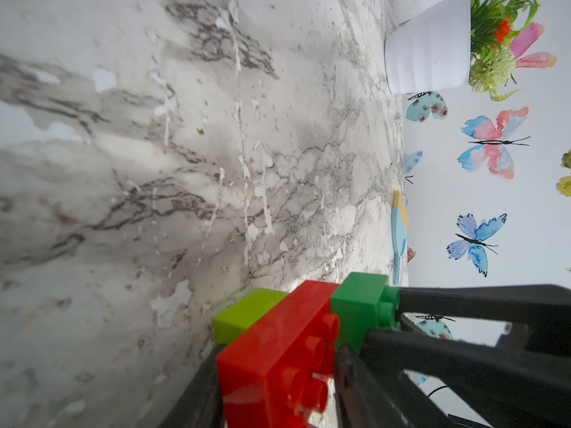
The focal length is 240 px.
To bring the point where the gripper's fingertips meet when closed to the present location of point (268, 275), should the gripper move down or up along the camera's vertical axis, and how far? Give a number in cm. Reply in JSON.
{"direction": "up", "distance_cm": 2.3}

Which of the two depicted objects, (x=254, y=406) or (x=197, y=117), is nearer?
(x=254, y=406)

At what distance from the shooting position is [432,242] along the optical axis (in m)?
0.645

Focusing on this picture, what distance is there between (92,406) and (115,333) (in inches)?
0.65

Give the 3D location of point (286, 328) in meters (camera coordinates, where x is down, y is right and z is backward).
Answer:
(0.038, 0.000, -0.085)

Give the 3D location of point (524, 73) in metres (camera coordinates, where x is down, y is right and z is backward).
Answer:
(-0.286, 0.517, -0.543)

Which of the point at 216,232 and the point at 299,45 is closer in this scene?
the point at 216,232

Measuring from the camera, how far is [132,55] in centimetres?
7.1

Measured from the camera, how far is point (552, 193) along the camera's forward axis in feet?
1.730

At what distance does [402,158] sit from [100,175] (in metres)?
0.566

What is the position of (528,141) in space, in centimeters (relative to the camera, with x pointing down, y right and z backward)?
(-14.7, 52.7, -54.3)

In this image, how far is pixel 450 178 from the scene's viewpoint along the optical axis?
2.029 feet

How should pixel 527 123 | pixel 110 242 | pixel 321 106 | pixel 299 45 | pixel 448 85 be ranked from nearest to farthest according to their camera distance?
pixel 110 242 < pixel 299 45 < pixel 321 106 < pixel 448 85 < pixel 527 123

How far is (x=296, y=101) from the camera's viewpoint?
15.1 cm

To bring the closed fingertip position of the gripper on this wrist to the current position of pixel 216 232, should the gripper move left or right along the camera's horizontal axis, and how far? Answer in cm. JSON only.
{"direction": "left", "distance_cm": 2.4}

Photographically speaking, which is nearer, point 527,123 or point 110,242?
point 110,242

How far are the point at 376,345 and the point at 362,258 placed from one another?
165 mm

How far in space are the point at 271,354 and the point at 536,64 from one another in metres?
0.784

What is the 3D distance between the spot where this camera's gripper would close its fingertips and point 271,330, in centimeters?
1.8

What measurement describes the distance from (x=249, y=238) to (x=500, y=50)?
0.502m

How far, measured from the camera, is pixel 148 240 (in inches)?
2.87

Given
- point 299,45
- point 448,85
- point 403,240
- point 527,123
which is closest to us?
point 299,45

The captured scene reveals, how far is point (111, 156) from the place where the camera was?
2.57 inches

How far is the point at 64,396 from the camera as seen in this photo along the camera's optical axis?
0.180 feet

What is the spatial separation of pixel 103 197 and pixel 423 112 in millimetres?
739

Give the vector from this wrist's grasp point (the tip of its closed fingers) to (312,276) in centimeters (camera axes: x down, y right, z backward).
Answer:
(-1.3, 2.1, -6.7)

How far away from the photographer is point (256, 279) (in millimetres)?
114
